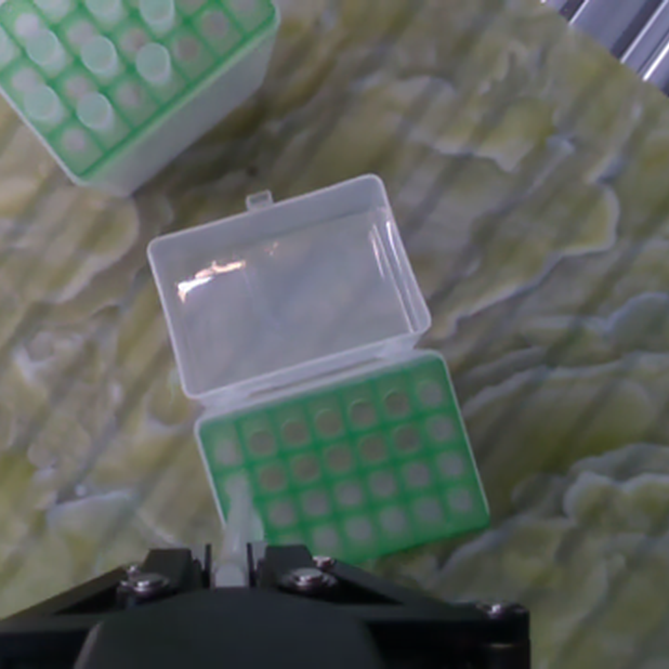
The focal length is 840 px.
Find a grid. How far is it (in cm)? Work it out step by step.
Location: (346, 456)
Edge pixels: (320, 391), (368, 557)
Size in pixels = sqrt((368 - 320)**2 + (557 - 391)**2) = 173 px
True size ~ 8.2 cm
Distance = focal length * true size / size in pixels = 840 * 8.2 / 173 = 39.8 cm
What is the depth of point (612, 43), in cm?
51.7
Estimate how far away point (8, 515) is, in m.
0.54
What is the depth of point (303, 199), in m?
0.43
